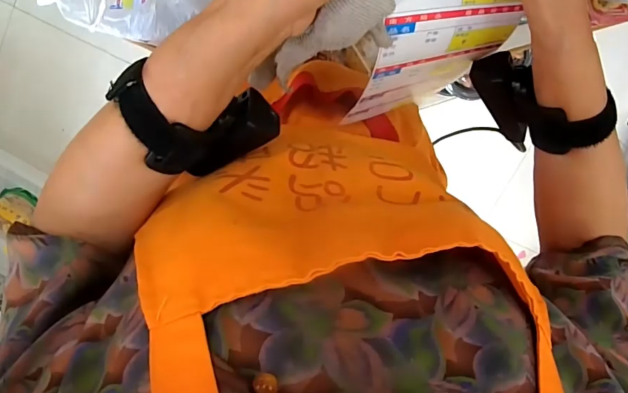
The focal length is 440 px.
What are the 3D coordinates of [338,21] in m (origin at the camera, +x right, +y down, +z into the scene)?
(0.012, -0.089, 0.211)

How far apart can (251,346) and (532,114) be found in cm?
22.9

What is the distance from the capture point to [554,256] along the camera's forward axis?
0.289m

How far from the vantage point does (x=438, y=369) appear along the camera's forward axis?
17.6 centimetres

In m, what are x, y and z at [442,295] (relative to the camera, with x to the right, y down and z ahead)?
(0.061, 0.049, 0.200)

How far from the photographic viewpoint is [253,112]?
269 millimetres

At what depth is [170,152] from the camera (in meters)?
0.231

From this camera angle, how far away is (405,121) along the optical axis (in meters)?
0.426

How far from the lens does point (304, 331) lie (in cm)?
18.2

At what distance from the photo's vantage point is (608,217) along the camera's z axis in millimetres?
254

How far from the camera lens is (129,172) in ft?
0.750

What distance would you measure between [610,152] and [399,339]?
192 mm

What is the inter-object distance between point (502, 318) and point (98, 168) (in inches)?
8.90

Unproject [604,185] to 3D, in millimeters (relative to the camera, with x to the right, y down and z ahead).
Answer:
(195, -3, 247)

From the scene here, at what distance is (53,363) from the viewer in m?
0.171
